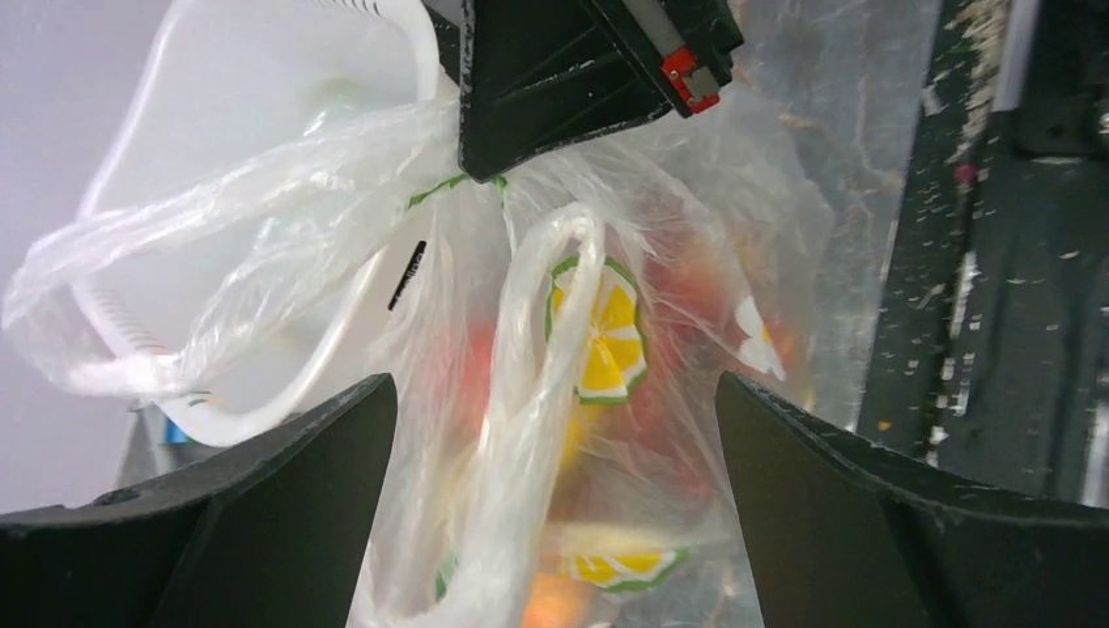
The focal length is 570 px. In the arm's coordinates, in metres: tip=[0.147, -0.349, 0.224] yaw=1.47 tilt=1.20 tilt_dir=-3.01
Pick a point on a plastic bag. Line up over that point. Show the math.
Plastic bag: at (564, 510)
Spot straight below the gripper: (739, 427)
Error right in the image ≈ -0.053 m
Error up in the image ≈ -0.040 m
Image right, in the arm's axes = (cos(yaw), sin(yaw)) = (cos(1.47), sin(1.47)) = (0.101, 0.995)
Image up, in the arm's axes = (-sin(yaw), cos(yaw)) = (-0.995, 0.101)
Move = error right · image right + error up · image up = -0.053 · (0.101, 0.995) + (-0.040) · (-0.995, 0.101) = (0.034, -0.057) m
Target = tip + move = (0.147, -0.349) + (0.034, -0.057) = (0.181, -0.406) m
Distance to move = √(0.034² + (-0.057)²) = 0.066 m
Lined up already (within 0.02 m)? 0.066 ≥ 0.02, so no
